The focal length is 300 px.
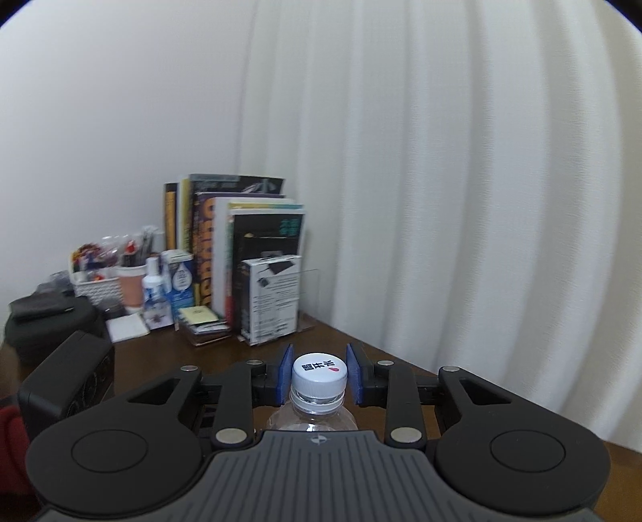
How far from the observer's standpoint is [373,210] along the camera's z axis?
0.532 m

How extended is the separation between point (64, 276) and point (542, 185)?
0.959 meters

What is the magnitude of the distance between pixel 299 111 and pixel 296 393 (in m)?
0.653

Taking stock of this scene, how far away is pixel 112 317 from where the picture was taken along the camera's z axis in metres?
0.516

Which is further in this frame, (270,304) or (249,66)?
(249,66)

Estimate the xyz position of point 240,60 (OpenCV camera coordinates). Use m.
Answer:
(-0.254, -0.671, 0.713)

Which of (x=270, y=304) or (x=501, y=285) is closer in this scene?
(x=501, y=285)

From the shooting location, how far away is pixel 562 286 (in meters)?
0.325

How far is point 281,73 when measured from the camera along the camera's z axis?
24.81 inches

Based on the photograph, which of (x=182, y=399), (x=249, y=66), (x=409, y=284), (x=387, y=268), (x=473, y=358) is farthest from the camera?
(x=249, y=66)

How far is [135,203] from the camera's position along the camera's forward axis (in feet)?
2.174

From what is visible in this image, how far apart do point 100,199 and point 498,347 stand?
915 mm

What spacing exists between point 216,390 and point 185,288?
0.521 m

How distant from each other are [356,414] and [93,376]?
0.317 metres

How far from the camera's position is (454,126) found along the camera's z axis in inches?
15.74

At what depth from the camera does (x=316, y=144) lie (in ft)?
1.935

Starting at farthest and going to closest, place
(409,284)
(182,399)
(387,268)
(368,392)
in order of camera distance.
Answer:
(387,268) → (409,284) → (368,392) → (182,399)

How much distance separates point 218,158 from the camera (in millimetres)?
779

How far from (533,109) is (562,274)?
0.790 feet

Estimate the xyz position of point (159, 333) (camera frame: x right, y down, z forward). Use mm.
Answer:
(-314, 101, 510)

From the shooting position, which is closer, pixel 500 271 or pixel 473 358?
pixel 500 271

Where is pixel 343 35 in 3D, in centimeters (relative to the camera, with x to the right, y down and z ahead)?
(4.3, -53.2, 49.3)

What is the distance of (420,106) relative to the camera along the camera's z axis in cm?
41.7
